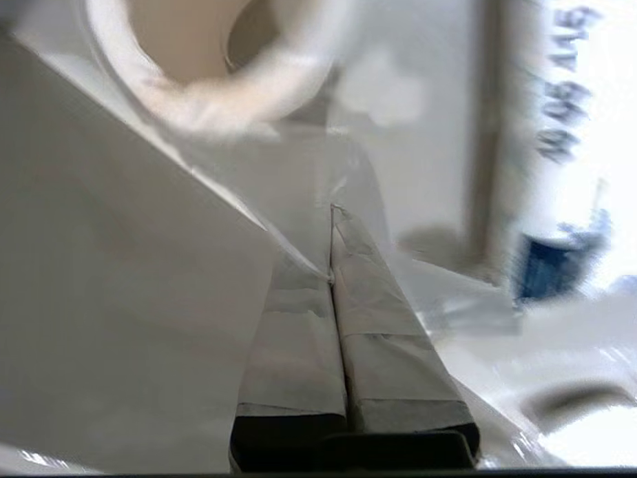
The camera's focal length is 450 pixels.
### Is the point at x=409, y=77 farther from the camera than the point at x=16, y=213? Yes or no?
yes

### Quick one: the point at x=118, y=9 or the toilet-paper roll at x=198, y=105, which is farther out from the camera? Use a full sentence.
Comparing how far the toilet-paper roll at x=198, y=105 and the point at x=118, y=9 are from the camera, the farther is the toilet-paper roll at x=198, y=105.

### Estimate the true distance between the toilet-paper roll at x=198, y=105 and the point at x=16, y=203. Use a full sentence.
The distance separating the toilet-paper roll at x=198, y=105 and the point at x=16, y=203 is roughly 9.6cm.

